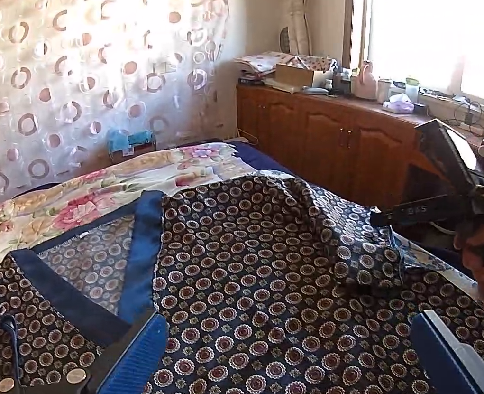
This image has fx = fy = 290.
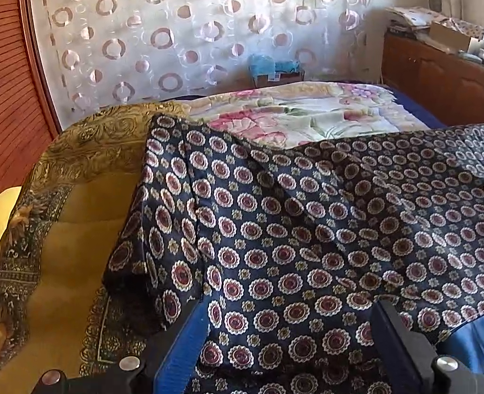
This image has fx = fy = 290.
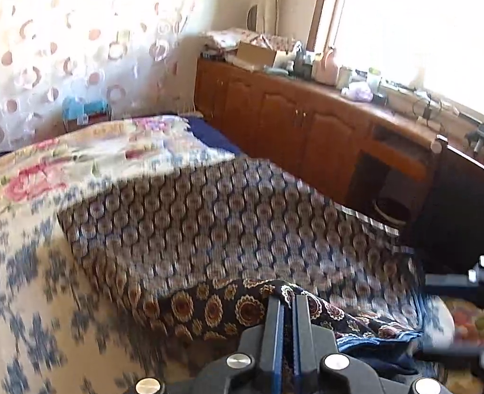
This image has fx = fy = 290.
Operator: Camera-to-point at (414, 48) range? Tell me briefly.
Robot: Approximately 1.34 m.
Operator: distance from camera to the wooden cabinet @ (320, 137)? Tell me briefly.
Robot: Maybe 1.46 m.
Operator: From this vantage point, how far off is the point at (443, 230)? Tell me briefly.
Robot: Roughly 0.69 m.
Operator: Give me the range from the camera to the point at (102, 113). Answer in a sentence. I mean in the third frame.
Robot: That's 1.73 m.
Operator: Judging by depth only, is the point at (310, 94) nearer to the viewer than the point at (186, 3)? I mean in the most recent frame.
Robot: Yes.
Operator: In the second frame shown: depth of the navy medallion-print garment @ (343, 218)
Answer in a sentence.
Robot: The navy medallion-print garment @ (343, 218) sits about 0.22 m away.
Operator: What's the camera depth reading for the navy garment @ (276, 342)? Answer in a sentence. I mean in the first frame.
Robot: The camera is 0.22 m from the navy garment @ (276, 342).
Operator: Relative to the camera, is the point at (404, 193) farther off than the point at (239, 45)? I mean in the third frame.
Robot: No.
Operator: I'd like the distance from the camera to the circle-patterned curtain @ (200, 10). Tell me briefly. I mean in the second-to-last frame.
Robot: Somewhere near 1.59 m.
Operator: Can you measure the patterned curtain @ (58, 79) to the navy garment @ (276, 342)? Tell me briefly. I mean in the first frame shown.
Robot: Estimated: 2.04 m.
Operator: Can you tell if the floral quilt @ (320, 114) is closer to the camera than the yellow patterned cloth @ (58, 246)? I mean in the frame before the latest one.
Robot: No.
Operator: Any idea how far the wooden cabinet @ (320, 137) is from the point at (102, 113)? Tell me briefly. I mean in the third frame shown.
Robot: Approximately 1.37 m.
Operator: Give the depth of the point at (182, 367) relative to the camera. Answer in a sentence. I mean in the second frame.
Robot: I'd say 0.08 m.
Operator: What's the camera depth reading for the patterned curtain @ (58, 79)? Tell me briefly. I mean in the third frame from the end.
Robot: Maybe 1.55 m.
